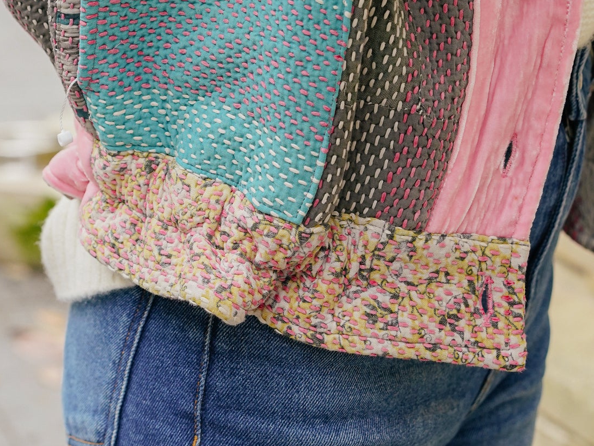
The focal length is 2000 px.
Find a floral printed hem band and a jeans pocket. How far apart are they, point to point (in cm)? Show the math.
Floral printed hem band: pixel (311, 267), depth: about 105.7 cm
Jeans pocket: pixel (99, 367), depth: about 112.7 cm
Difference across the image: about 13.4 cm
Depth difference = 112.7 - 105.7 = 7.0 cm
Distance = sqrt(difference across the image^2 + depth difference^2) = sqrt(13.4^2 + 7.0^2) = 15.1 cm
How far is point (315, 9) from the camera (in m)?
1.015
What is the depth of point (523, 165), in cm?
110.1
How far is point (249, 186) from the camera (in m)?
1.043
